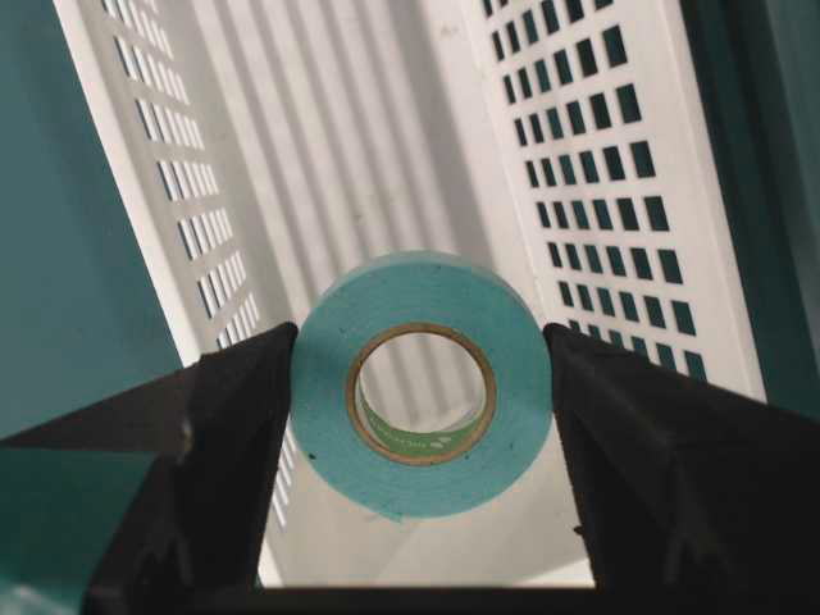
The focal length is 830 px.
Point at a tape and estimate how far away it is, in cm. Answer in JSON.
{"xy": [400, 473], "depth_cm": 16.4}
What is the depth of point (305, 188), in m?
0.319
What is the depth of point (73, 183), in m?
0.307
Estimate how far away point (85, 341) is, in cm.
31.5
